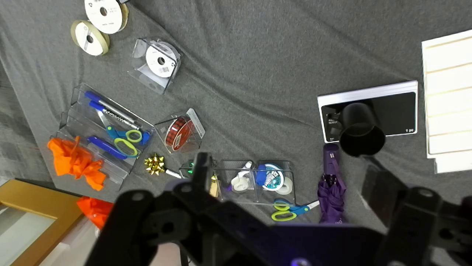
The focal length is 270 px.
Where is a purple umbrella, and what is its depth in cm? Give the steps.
Pixel: (332, 187)
Endpoints: (318, 182), (344, 183)
Span in the image = sqrt((344 - 318)^2 + (183 - 182)^2) = 26 px
Real span: about 6.6 cm
Distance = focal length * real span / span in the image = 270 * 6.6 / 26 = 68.5 cm
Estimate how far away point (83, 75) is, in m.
0.79
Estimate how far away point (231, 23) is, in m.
0.60
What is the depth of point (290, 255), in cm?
7.1
